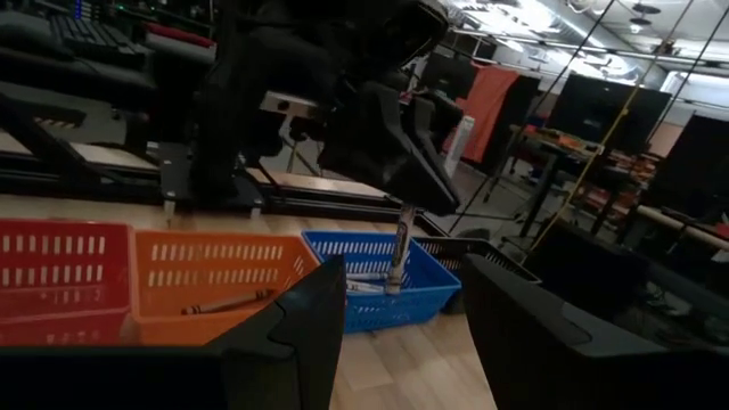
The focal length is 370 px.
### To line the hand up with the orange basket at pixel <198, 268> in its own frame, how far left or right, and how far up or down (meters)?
It's 0.165 meters to the left and 0.115 meters down.

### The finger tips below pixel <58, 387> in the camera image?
No.

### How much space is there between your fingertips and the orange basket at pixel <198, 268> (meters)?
Distance is 0.282 meters.

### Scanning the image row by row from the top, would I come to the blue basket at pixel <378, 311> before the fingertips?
No.

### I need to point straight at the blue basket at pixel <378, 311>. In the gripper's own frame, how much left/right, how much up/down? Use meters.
The alignment correction needed for the blue basket at pixel <378, 311> in the gripper's own frame is 0.001 meters to the left and 0.163 meters down.

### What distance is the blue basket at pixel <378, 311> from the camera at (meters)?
0.354 meters from the camera.

